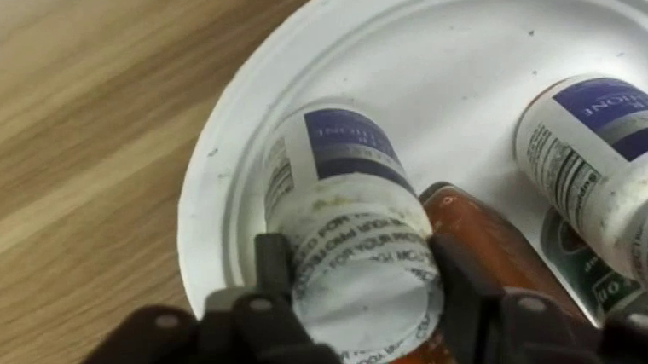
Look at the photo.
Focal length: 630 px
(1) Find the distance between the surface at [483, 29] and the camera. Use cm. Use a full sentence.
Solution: The surface at [483, 29] has a depth from the camera of 22.0 centimetres.
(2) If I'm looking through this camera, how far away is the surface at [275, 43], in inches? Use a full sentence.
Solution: From the viewpoint of this photo, the surface at [275, 43] is 7.6 inches away.
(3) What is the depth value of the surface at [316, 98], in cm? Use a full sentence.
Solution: The depth of the surface at [316, 98] is 21.8 centimetres.
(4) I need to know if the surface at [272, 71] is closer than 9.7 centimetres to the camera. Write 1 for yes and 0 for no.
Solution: 0
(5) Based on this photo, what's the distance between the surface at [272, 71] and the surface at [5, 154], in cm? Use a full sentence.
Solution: The segment joining the surface at [272, 71] and the surface at [5, 154] has a length of 10.4 centimetres.
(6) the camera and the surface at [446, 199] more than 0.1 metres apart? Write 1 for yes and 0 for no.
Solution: 1
